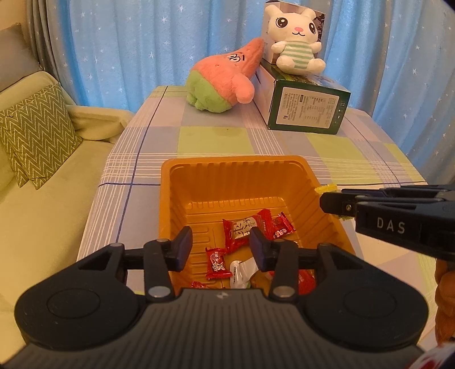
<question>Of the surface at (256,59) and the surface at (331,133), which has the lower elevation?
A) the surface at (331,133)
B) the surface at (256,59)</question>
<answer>A)</answer>
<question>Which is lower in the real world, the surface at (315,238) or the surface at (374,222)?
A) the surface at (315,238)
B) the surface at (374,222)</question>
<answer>A)</answer>
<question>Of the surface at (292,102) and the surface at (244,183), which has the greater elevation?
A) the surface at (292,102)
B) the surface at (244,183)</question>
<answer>A)</answer>
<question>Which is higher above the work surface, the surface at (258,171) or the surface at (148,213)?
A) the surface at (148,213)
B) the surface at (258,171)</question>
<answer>B)</answer>
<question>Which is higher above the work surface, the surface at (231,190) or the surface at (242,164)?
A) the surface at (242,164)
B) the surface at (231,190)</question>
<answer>A)</answer>
